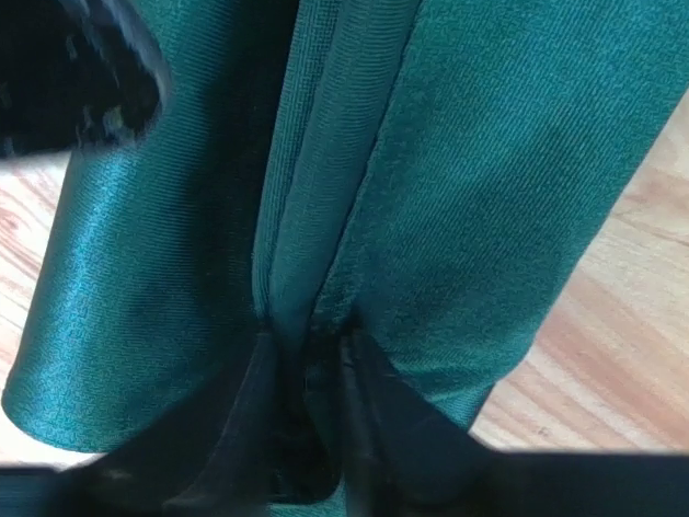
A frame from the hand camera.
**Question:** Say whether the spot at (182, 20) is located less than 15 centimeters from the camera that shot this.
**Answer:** yes

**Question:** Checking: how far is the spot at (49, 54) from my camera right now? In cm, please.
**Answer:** approximately 6.8 centimeters

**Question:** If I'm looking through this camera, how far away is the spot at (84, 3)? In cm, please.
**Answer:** approximately 6.5 centimeters

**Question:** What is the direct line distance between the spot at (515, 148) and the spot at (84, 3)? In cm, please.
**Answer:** approximately 8.0 centimeters

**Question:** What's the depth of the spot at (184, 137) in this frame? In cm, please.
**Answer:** approximately 11.9 centimeters

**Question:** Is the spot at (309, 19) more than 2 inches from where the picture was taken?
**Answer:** yes

